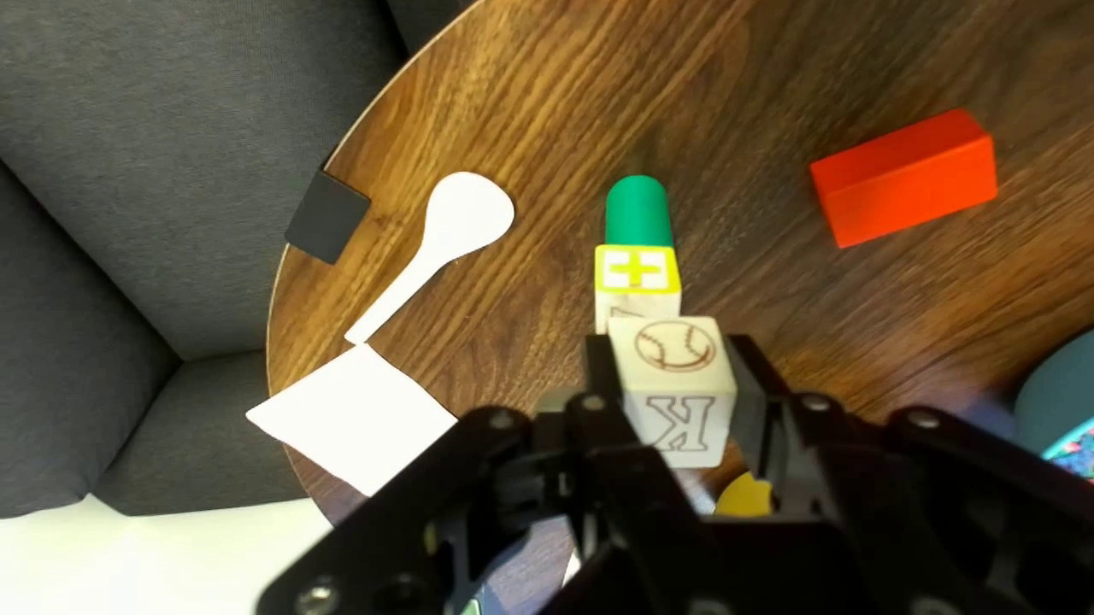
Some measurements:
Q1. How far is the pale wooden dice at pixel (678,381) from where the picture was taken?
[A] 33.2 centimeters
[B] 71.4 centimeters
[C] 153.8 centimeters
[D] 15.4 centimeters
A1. [D] 15.4 centimeters

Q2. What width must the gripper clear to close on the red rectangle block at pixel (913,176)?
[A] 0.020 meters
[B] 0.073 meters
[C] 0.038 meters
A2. [C] 0.038 meters

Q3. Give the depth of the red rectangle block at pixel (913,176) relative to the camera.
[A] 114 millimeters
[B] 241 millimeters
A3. [B] 241 millimeters

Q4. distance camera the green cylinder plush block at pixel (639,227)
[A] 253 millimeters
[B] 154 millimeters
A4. [A] 253 millimeters

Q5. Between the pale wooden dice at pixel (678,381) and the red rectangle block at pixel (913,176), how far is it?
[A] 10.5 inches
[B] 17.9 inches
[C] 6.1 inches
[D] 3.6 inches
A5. [C] 6.1 inches

